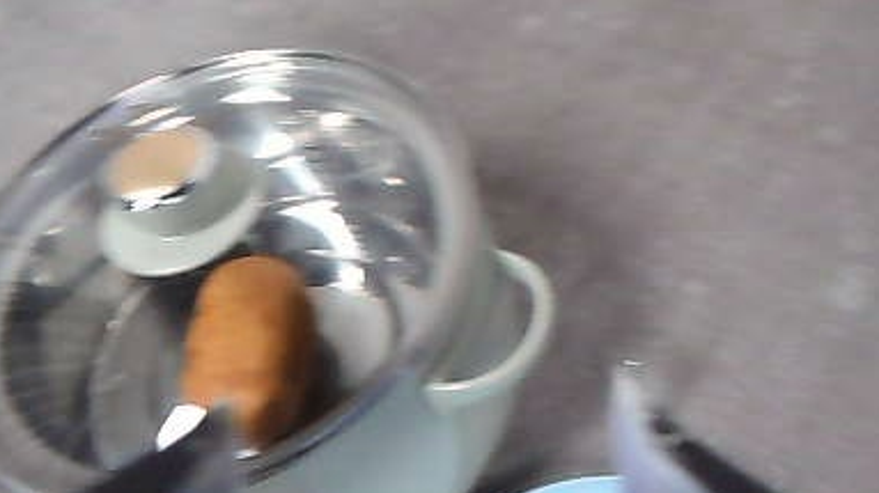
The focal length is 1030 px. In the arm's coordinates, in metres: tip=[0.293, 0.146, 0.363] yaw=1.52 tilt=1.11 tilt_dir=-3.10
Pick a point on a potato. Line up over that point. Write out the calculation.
Potato: pixel (249, 342)
Where the gripper would land: below the picture
Gap right in the picture ≈ -0.123 m
Gap up in the picture ≈ 0.201 m
Picture right, in the arm's axes = (cos(yaw), sin(yaw)) = (cos(1.52), sin(1.52)) = (0.051, 0.999)
Picture up, in the arm's axes = (-sin(yaw), cos(yaw)) = (-0.999, 0.051)
Move = gap right · picture right + gap up · picture up = -0.123 · (0.051, 0.999) + 0.201 · (-0.999, 0.051) = (-0.207, -0.113) m
New position = tip + move = (0.293, 0.146) + (-0.207, -0.113) = (0.086, 0.033) m
Distance to move = √((-0.207)² + (-0.113)²) = 0.236 m
Lined up before moving (within 0.02 m)? 0.236 ≥ 0.02, so no
